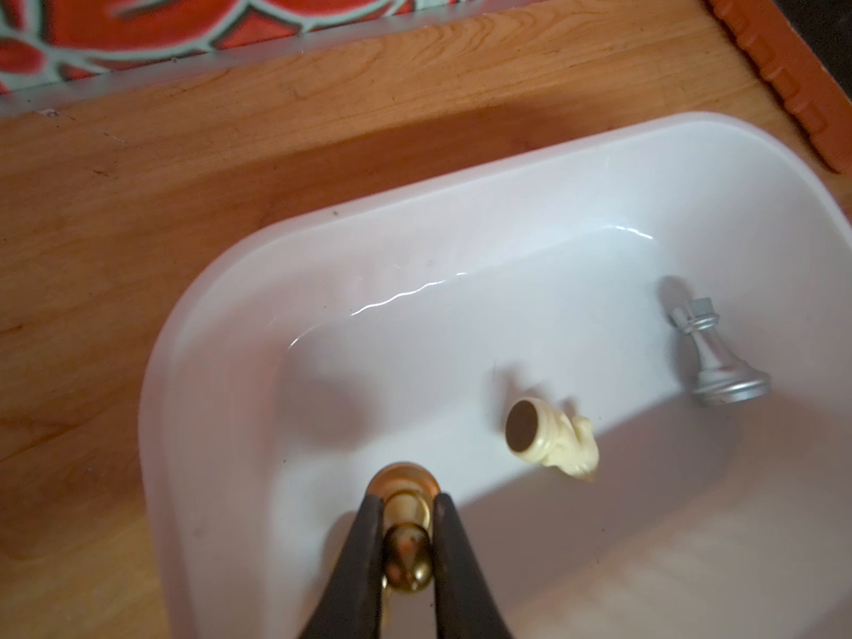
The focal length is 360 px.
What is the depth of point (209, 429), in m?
0.105
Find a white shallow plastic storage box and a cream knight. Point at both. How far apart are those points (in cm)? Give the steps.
White shallow plastic storage box: at (442, 221), depth ≈ 13.0 cm
Cream knight: at (553, 442), depth ≈ 14.4 cm
Gap in the image plane ≈ 9.2 cm
Depth gap = 14.4 − 13.0 = 1.4 cm
Distance = √(gap in the image plane² + depth gap²) = √(9.2² + 1.4²) = 9.3 cm
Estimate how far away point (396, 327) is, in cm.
16.3
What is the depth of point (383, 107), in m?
0.197
